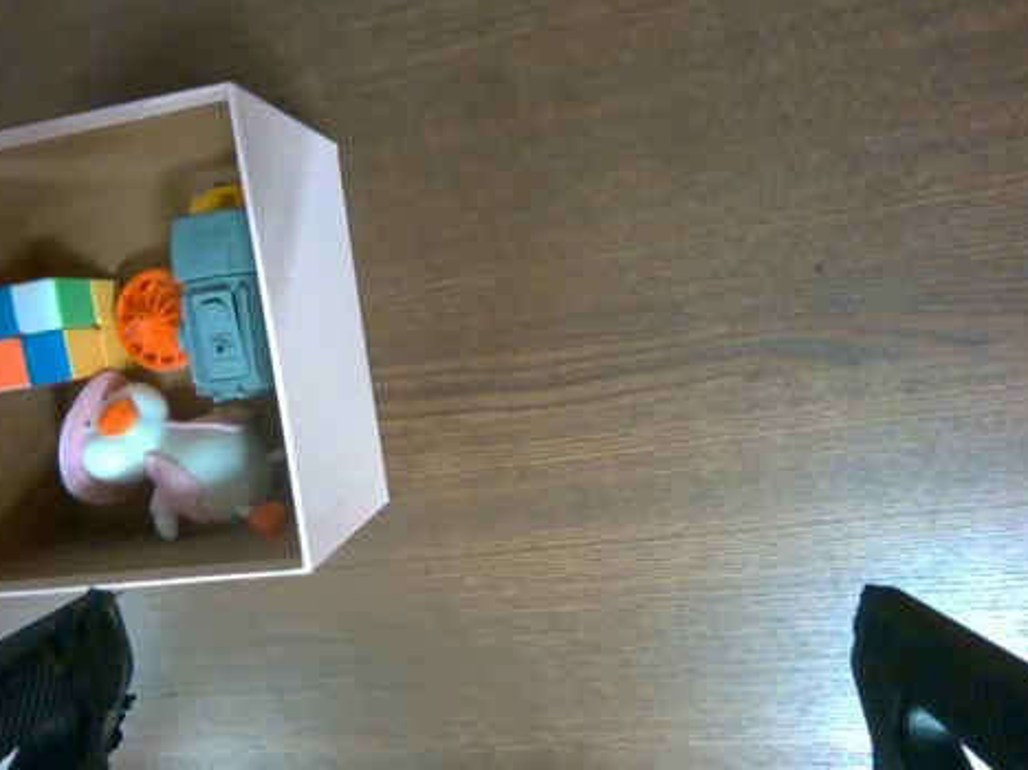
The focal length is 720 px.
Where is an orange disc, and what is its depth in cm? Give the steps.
Pixel: (148, 304)
Opposite edges: (145, 272), (154, 370)
Apparent span = sqrt((154 - 145)**2 + (370 - 272)**2) = 98 px
True span ~ 5.0 cm
Distance from the camera = focal length * true span / apparent span = 720 * 5.0 / 98 = 36.7 cm
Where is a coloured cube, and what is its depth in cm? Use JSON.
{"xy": [5, 364], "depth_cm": 34.7}
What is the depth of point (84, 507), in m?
0.399
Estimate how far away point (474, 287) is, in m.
0.355
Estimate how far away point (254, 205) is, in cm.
26.4
